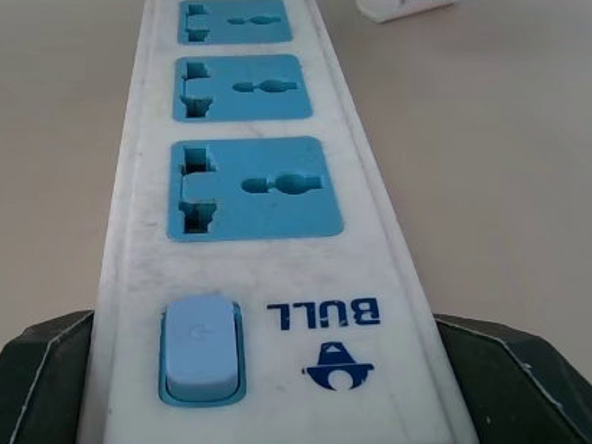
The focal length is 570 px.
Question: In terms of actual size, which is smaller: the power strip or the blue switch?
Answer: the blue switch

Question: Does the blue switch need moving right or left to be centred horizontally in the frame?
Answer: right

